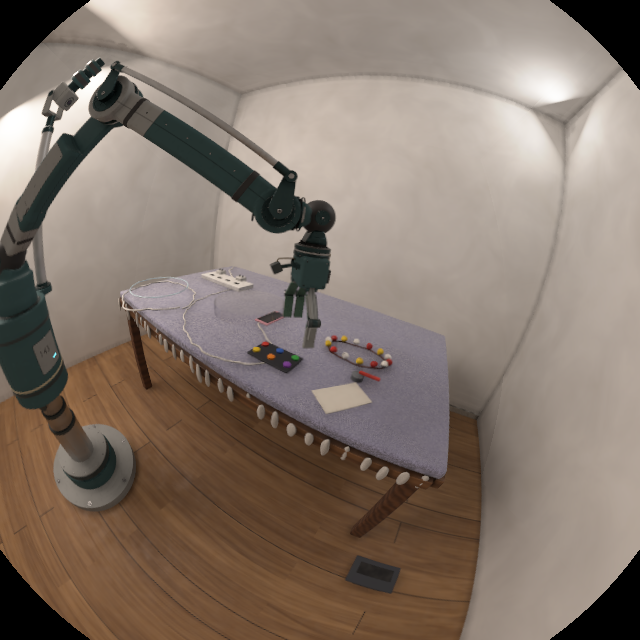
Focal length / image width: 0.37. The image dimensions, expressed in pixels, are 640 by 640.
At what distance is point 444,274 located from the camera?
1.487 m

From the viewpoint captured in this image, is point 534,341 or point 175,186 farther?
point 175,186

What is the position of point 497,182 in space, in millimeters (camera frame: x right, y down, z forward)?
(1208, -936, 1102)

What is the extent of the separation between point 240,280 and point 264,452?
3.424 ft

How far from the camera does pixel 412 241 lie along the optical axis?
4.993 ft

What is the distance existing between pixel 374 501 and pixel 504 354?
138.8 centimetres

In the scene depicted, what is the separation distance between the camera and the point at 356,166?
1510 millimetres

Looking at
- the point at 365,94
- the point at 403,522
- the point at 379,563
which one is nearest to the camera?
the point at 379,563

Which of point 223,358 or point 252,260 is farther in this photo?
point 252,260

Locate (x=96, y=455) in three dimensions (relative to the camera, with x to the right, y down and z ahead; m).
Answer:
(-1.075, 0.652, 0.638)

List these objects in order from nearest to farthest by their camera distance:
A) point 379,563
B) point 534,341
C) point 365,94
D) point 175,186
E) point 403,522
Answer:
point 379,563
point 403,522
point 534,341
point 365,94
point 175,186

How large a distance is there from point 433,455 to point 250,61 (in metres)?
2.685

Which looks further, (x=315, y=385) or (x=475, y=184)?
(x=475, y=184)

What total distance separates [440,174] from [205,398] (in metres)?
2.231

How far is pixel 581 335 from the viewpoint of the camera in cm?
64.4

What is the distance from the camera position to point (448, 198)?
1309 mm

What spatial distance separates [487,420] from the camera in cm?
141.9

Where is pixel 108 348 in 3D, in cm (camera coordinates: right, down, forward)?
(-190.1, 25.6, 152.4)

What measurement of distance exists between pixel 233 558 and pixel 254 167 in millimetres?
2773

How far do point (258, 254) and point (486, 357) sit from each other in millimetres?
2163

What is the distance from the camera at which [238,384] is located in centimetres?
68.0

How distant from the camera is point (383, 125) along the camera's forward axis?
1.305 metres

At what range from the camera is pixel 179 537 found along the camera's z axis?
0.585 m
